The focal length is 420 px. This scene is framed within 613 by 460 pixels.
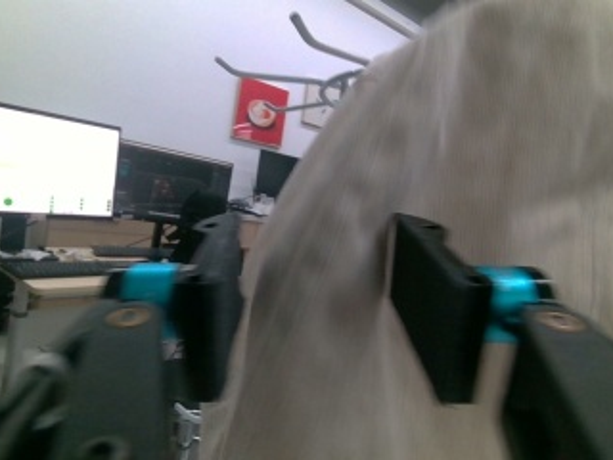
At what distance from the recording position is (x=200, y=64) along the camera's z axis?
295.4cm

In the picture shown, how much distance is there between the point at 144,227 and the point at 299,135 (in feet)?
5.687

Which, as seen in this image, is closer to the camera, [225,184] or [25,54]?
[225,184]

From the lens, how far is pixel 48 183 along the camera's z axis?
4.504 feet

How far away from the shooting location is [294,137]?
359.9 centimetres

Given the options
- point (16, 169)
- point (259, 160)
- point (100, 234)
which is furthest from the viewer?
point (259, 160)

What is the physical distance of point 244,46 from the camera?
3143 mm

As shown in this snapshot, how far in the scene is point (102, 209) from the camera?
153.3 centimetres

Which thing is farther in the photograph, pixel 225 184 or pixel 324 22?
pixel 324 22

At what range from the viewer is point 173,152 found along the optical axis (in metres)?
1.816

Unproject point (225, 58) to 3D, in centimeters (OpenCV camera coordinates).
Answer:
(-61.1, -128.1, 306.5)

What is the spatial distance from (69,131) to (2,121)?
0.205m

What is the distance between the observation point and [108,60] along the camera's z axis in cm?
257.3

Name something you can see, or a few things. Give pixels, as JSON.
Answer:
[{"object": "bag", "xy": [485, 144]}]

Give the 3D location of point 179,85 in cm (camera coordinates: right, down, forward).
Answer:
(-90.6, -102.6, 288.9)

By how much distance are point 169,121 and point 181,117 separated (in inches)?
3.65

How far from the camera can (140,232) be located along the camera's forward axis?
7.773 ft

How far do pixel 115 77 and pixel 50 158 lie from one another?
1.507 meters
